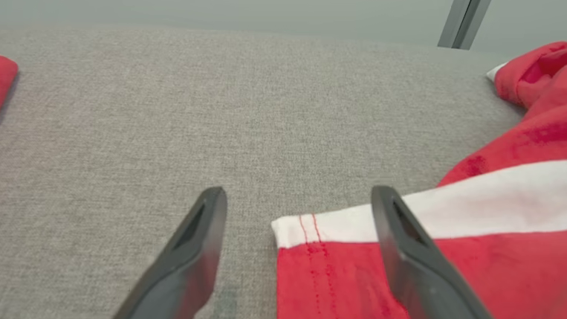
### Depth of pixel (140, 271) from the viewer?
Roughly 13.7 centimetres.

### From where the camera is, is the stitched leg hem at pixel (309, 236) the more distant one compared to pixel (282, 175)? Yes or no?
No.

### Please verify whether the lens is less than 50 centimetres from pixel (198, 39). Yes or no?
Yes.

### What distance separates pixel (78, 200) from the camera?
Roughly 16.2 centimetres.

